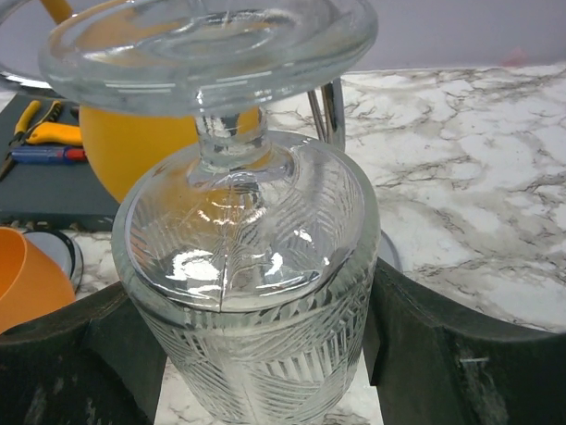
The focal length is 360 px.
> What's the depth to point column 236, row 278? Report lengths in cm. Just the number.
7.7
> From the camera, how far is point column 138, row 269? Report lengths in cm. Just the number.
8.4
> Is point column 419, row 12 nearer the camera than point column 147, row 385, or is it the reverse?
point column 147, row 385
> From the camera, how far is point column 500, row 61? Report lengths in cm. Just the number.
55.0
> What is the depth value of point column 292, row 413? Report lengths in cm. Just the number.
10.6
> Work out how far point column 291, row 419 is from the camera's viewpoint. Report lengths in cm. Just the number.
10.9
